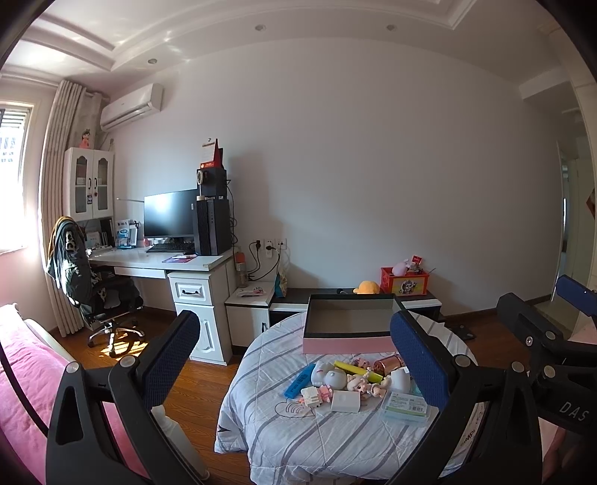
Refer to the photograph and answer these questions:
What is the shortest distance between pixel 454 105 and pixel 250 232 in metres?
2.162

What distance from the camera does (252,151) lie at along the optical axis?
1653mm

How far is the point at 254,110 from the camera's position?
63.07 inches

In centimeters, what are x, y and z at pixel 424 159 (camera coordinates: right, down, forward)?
(104.7, -68.5, 152.7)

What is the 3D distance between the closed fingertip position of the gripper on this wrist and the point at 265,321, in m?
1.392

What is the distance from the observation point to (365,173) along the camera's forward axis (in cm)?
160.0

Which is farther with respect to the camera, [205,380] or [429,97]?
[429,97]

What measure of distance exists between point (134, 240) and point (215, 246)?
3.509ft

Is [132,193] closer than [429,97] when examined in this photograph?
No

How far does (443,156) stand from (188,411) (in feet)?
8.325

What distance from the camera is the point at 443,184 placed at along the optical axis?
1537mm

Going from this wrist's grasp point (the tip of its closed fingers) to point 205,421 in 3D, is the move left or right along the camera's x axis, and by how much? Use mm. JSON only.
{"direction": "left", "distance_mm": 461}

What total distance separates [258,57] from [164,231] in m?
1.721

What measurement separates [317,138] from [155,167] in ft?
4.773

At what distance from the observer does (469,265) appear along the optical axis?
1603 mm

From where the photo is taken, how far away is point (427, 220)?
159.7 centimetres

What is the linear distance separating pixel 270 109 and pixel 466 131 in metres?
1.746

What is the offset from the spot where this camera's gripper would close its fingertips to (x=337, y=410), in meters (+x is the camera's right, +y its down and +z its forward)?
(0.077, 0.250, 0.186)

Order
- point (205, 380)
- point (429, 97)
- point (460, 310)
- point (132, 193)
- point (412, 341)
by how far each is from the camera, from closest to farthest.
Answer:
point (412, 341), point (205, 380), point (429, 97), point (460, 310), point (132, 193)

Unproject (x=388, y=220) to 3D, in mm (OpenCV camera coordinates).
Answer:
(726, -190, 1632)

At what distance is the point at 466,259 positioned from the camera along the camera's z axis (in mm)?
1598

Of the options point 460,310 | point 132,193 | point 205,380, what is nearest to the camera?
point 205,380

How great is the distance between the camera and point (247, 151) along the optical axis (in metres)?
1.658

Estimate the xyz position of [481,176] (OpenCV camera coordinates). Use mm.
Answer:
(1687, -618, 1473)

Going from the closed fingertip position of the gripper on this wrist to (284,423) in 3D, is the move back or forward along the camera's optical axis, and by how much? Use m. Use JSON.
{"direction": "forward", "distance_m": 0.167}

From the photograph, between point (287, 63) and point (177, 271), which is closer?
point (177, 271)

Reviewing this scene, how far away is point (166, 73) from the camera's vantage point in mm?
1592
